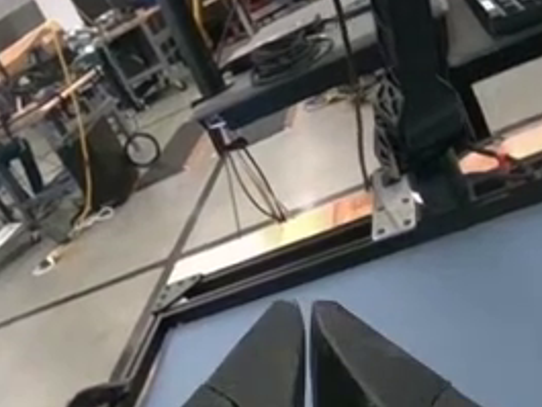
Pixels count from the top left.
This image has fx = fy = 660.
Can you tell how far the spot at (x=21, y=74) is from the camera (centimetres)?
Roughly 515.2 cm from the viewpoint.
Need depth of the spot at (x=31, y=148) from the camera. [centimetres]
Maybe 530.2 cm.
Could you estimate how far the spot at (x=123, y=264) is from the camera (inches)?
Estimated at 146.1 in.
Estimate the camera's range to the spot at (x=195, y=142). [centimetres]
520.8 cm, roughly.
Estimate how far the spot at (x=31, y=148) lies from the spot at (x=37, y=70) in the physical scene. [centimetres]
I get 62.5 cm.
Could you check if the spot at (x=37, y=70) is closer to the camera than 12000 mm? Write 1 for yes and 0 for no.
1
